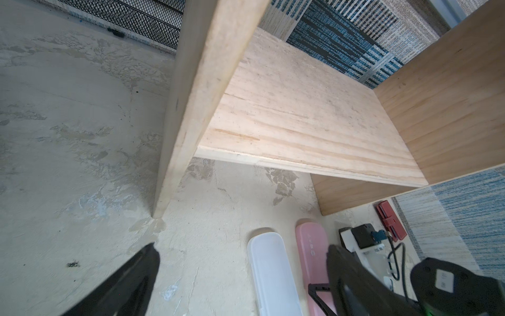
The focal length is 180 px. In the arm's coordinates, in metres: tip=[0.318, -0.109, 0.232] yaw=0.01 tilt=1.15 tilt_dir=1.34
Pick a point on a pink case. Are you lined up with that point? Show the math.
Pink case: at (313, 242)
Spot straight below the gripper: (174, 274)
Offset right in the picture ≈ 0.277 m
Offset up in the picture ≈ 0.060 m
Picture right, in the arm's axes = (cos(yaw), sin(yaw)) = (cos(0.01), sin(0.01)) = (1.000, 0.010)
Picture up, in the arm's axes = (-sin(yaw), cos(yaw)) = (-0.010, 1.000)
Move = offset right × picture right + offset up × picture up = 0.277 × (1.000, 0.010) + 0.060 × (-0.010, 1.000) = (0.276, 0.063) m
Target = tip + move = (0.318, -0.109) + (0.276, 0.063) = (0.594, -0.046) m
Length of the move = √(0.276² + 0.063²) = 0.283 m
Lined up (within 0.02 m)? 0.283 ≥ 0.02, so no
